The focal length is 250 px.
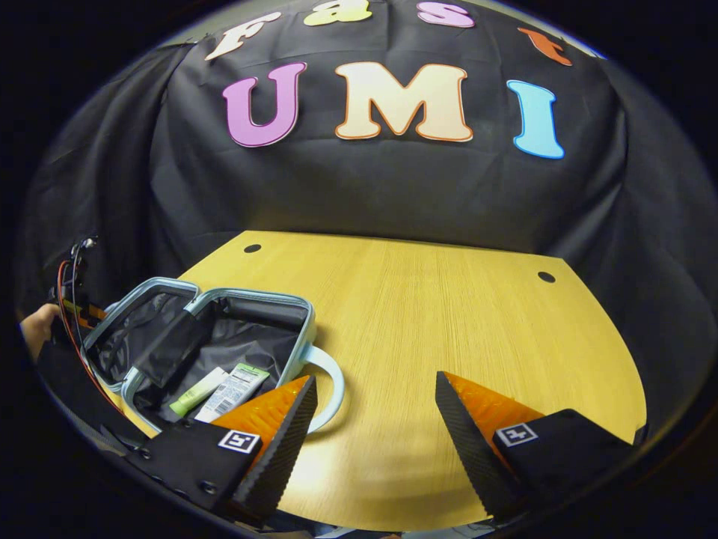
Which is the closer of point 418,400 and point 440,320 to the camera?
point 418,400

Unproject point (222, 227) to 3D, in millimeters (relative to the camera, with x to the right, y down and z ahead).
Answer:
(-476, -165, 728)

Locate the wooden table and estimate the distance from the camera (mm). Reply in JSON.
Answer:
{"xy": [432, 314], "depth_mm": 432}

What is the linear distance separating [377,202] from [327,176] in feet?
0.54

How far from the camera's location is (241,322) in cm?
39.4

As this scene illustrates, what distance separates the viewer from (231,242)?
73.3 cm

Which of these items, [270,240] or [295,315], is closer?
[295,315]

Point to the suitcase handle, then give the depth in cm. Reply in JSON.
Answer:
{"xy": [335, 378], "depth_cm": 26.9}

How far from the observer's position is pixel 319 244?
2.283ft

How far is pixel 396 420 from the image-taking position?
10.00 inches

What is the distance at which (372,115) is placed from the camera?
1.662 feet

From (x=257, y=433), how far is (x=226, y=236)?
2.672 ft

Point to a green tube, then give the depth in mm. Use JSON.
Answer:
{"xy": [197, 392], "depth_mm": 245}

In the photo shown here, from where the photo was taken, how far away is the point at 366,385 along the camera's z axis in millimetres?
306

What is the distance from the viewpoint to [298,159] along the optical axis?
58.6 cm

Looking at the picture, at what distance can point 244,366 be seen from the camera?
30.9 centimetres

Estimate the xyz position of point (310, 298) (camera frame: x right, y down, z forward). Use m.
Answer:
(-0.101, 0.066, 0.481)

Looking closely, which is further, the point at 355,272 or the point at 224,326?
the point at 355,272

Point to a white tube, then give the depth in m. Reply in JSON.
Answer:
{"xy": [232, 387], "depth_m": 0.262}

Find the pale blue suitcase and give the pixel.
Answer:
(301, 318)

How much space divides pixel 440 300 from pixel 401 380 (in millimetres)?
220

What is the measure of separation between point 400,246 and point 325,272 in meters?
0.24
